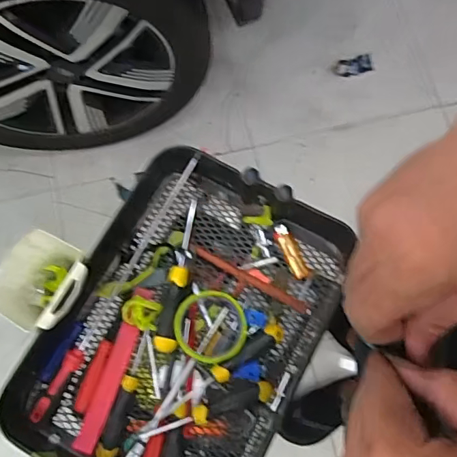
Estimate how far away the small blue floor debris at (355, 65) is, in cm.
157.9
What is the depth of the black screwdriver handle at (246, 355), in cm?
63.1
